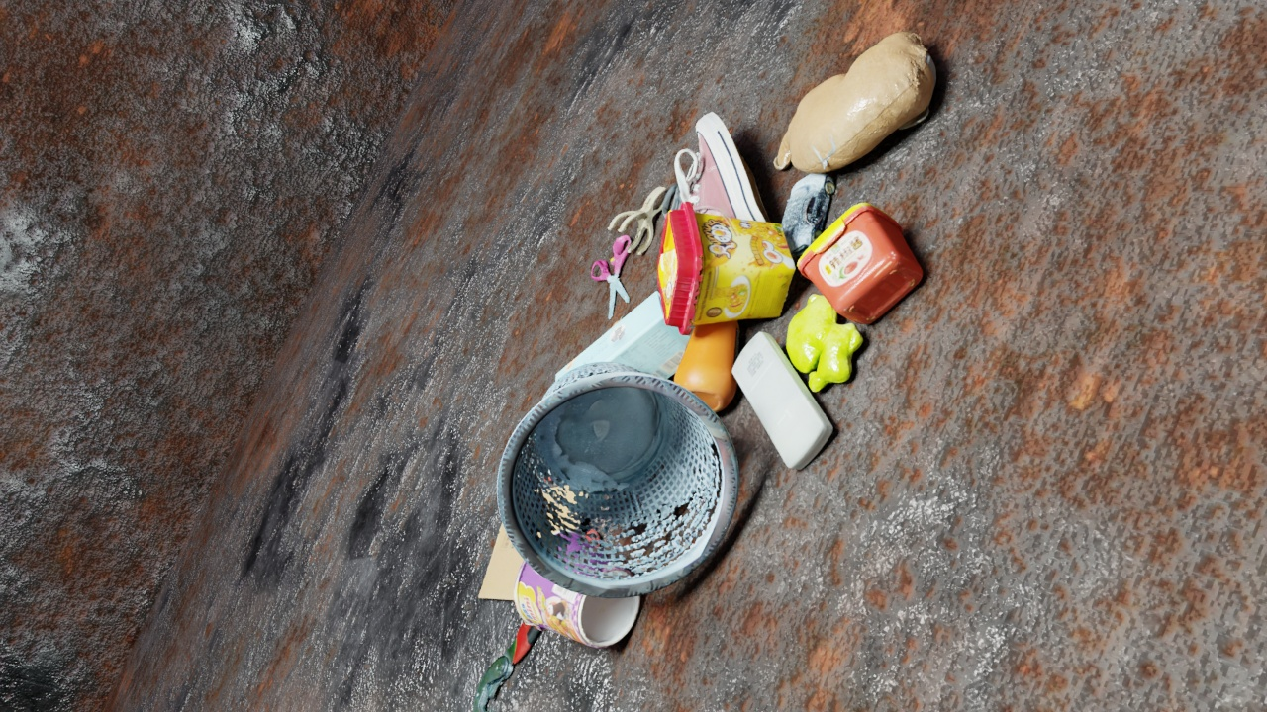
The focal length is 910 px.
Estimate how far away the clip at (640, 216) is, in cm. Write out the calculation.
Opposite edges: (666, 187), (620, 233)
Real size: about 8.9 cm
Size in pixels = sqrt((666 - 620)^2 + (233 - 187)^2) = 65 px
Depth = focal length * real size / size in pixels = 910 * 8.9 / 65 = 124.6 cm
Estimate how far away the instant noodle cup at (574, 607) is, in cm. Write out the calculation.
Opposite edges: (515, 590), (633, 626)
Real size: about 13.0 cm
Size in pixels = sqrt((633 - 515)^2 + (626 - 590)^2) = 123 px
Depth = focal length * real size / size in pixels = 910 * 13.0 / 123 = 96.2 cm
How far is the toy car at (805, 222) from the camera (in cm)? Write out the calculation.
Opposite edges: (818, 173), (794, 260)
Real size: about 9.8 cm
Size in pixels = sqrt((818 - 794)^2 + (260 - 173)^2) = 90 px
Depth = focal length * real size / size in pixels = 910 * 9.8 / 90 = 99.1 cm
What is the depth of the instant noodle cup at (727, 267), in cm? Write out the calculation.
Opposite edges: (657, 267), (796, 268)
Real size: about 14.6 cm
Size in pixels = sqrt((796 - 657)^2 + (268 - 267)^2) = 139 px
Depth = focal length * real size / size in pixels = 910 * 14.6 / 139 = 95.6 cm
